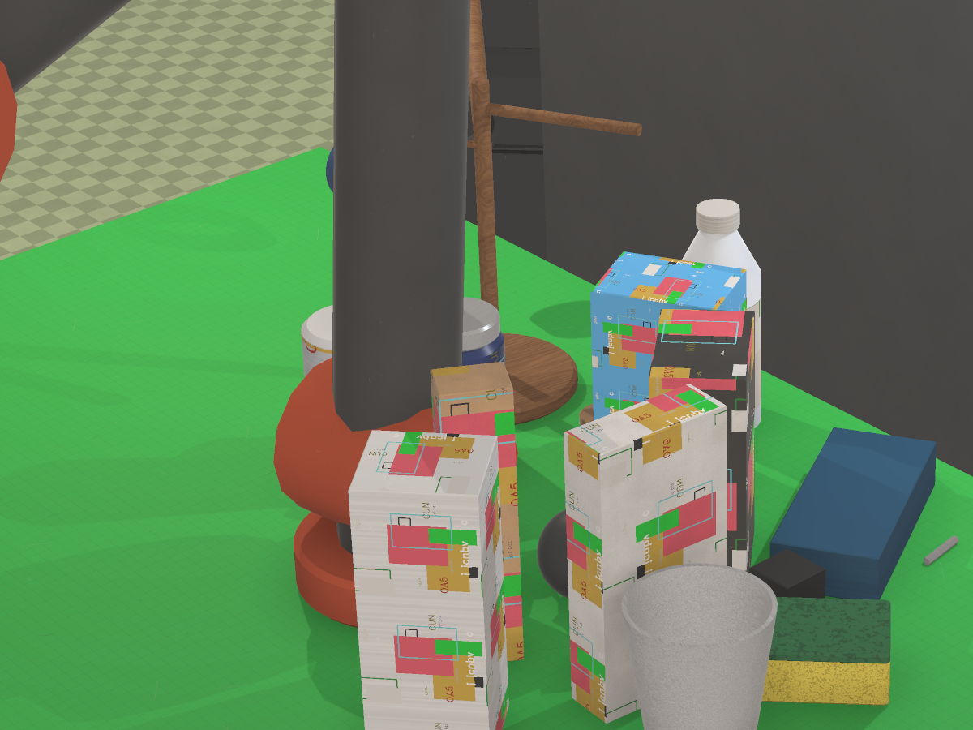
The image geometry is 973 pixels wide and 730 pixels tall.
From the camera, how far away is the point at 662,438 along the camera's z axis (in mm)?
1857

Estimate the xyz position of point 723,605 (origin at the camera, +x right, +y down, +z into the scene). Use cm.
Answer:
(14.2, 14.4, 189.3)

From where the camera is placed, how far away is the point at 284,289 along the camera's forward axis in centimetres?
245.9

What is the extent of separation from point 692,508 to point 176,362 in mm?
592

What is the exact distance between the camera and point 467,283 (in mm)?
2455

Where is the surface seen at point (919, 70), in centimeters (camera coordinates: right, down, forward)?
(33.6, -22.9, 244.9)

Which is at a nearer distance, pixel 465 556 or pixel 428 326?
pixel 465 556

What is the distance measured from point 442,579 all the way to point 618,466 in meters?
0.123

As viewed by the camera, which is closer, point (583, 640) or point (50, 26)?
point (50, 26)

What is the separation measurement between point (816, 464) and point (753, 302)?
0.135 metres

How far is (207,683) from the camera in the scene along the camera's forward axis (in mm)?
1978

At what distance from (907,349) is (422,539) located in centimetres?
85.5

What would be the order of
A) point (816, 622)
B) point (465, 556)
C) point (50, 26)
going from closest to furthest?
point (50, 26), point (465, 556), point (816, 622)

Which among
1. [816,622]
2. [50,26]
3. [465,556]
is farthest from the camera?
[816,622]

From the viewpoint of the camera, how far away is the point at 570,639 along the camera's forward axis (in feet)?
6.317

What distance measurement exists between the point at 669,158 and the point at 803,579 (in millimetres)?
807

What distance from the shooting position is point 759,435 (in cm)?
222.7

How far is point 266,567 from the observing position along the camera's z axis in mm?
2097

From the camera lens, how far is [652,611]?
6.194 feet

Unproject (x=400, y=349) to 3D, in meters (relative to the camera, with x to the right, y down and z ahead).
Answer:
(-0.054, -0.010, 1.961)

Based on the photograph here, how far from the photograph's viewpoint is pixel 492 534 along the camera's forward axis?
1849mm

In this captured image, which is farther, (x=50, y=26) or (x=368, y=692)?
(x=368, y=692)

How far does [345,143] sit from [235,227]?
648 millimetres
